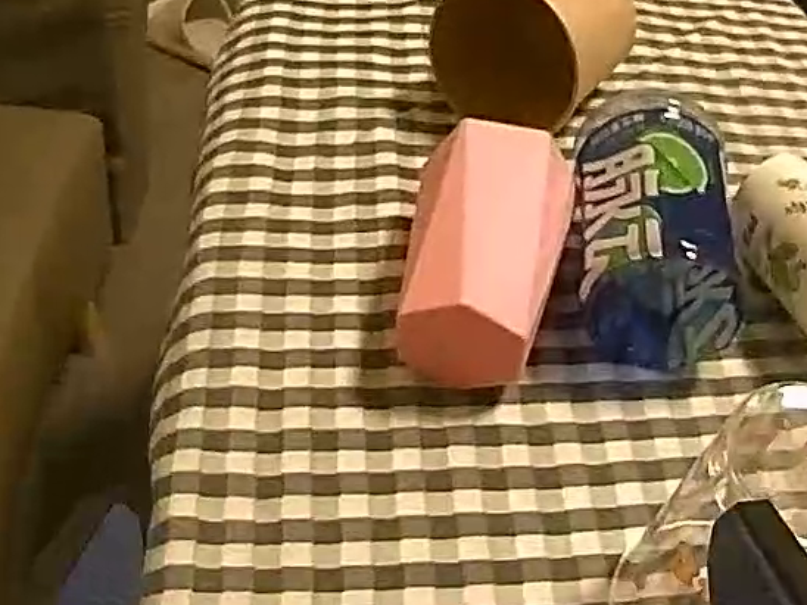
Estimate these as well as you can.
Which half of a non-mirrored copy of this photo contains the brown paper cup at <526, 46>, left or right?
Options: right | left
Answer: right
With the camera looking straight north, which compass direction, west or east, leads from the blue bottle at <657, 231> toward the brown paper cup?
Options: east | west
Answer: west
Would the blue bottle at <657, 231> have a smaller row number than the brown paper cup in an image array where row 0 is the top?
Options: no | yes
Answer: no
